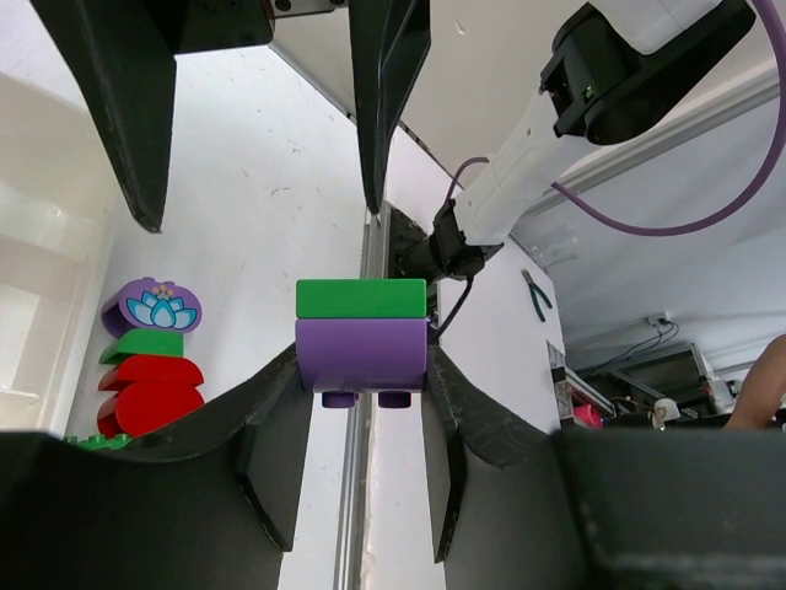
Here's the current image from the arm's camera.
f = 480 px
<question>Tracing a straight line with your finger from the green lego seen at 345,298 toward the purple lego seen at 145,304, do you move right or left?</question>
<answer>Left.</answer>
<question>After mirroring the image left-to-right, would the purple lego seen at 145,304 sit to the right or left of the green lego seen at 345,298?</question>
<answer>Right.</answer>
